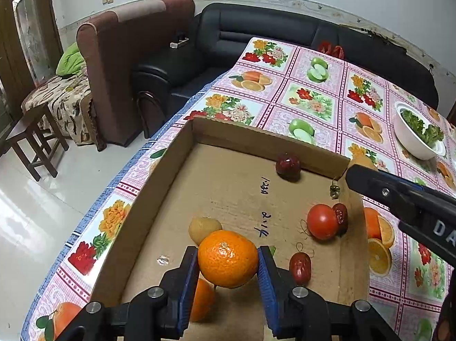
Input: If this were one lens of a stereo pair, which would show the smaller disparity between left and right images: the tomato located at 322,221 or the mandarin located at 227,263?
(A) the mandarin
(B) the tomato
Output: B
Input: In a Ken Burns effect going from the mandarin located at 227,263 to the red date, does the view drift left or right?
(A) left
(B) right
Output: B
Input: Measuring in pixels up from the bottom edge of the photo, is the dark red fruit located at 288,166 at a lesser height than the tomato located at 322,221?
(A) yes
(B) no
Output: B
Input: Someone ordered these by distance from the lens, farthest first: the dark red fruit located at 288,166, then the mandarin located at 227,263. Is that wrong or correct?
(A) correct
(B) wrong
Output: A
